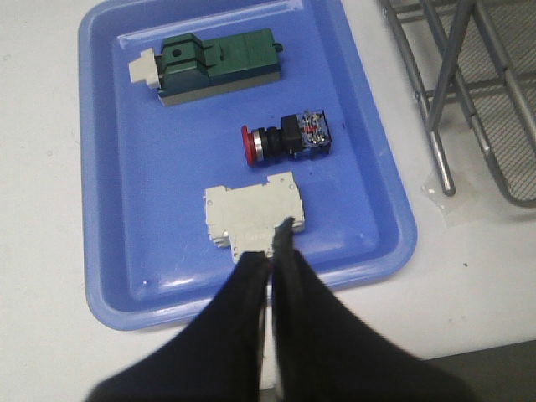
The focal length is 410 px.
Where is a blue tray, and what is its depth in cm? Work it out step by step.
Pixel: (152, 155)
Edges: (82, 166), (391, 156)
Apparent span = √((391 − 82)² + (166 − 156)²) = 309 px
Physical span ≈ 26.7 cm
Distance from the camera = focal length × physical span ÷ apparent span = 410 × 26.7 ÷ 309 = 35.4 cm
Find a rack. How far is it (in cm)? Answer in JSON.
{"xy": [475, 46], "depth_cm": 38.5}
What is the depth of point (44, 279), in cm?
36.0
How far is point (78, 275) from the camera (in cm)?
35.8
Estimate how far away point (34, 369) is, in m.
0.334
